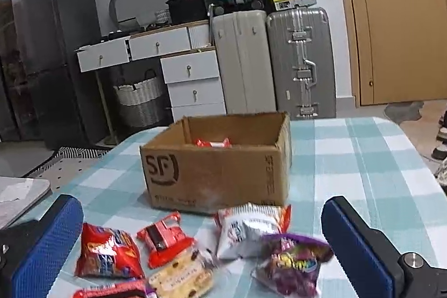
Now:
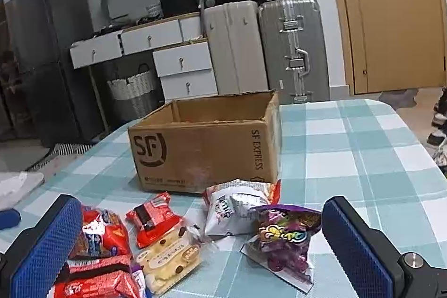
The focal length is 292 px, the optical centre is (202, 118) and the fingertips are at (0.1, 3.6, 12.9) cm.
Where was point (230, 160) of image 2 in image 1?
[242, 184]
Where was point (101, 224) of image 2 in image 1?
[114, 245]
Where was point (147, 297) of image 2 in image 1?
out of view
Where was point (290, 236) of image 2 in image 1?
[301, 265]
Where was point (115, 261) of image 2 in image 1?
[131, 287]
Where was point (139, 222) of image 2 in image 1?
[150, 242]
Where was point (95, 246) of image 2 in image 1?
[108, 267]
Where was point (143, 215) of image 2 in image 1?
[154, 236]
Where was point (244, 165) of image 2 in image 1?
[256, 189]
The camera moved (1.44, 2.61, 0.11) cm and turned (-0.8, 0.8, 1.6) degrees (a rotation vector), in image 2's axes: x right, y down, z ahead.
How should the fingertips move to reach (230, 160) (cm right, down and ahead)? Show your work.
Match in image 1: (242, 184)
Lens distortion: small
Without the rotation = (242, 184) rotated by (0.8, -0.8, -1.6) degrees = (240, 179)
Disparity in y = 179 - 160 = 19 px
Pixels from centre = 179 - 118 = 61 px
Depth = (focal length * move down - pixels from centre * move ahead) / disparity = (292 * 2.61 - 61 * 0.11) / 19 = (762.12 - 6.71) / 19 = 755.41 / 19 = 39.8 cm
Right of the camera = (x - centre x) * depth / focal length = (230 - 202) * 39.8 / 292 = 3.8 cm
Down from the camera = (y - centre y) * depth / focal length = (160 - 118) * 39.8 / 292 = 5.7 cm
Offset = (right, down, depth) - fingertips = (3.8, 5.7, 39.8) - (0.1, 3.6, 12.9) = (3.7, 2.1, 26.9) cm
Between the fingers? no
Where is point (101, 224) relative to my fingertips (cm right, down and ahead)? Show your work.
Match in image 1: (114, 245)
Lens distortion: too large to triangulate
Depth by eye: about 32.2 cm
Right of the camera: about -12.2 cm
Down from the camera: about 12.9 cm
Offset = (right, down, depth) - fingertips = (-12.2, 12.9, 32.2) - (0.1, 3.6, 12.9) = (-12.3, 9.3, 19.3) cm
Between the fingers? no
